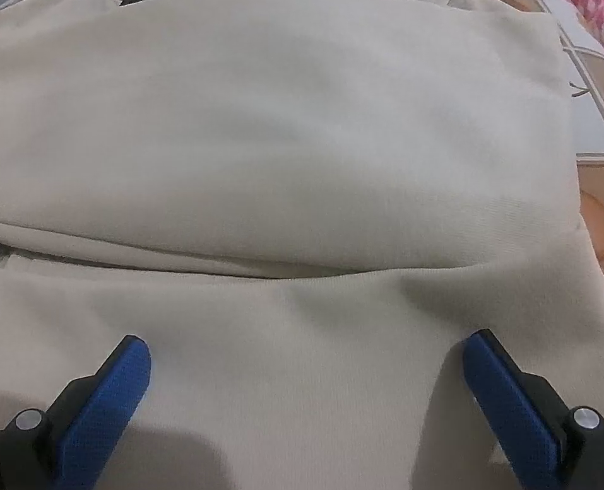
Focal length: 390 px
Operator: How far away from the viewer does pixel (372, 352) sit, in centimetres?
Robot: About 10.8 centimetres from the camera.
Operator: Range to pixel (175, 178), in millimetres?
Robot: Maybe 127 millimetres.
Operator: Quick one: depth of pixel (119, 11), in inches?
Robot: Depth: 7.4 inches.
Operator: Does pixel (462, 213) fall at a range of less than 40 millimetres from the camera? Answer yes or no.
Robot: no
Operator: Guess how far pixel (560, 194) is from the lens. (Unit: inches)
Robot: About 4.5 inches from the camera.
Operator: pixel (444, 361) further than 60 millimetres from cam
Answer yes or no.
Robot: yes
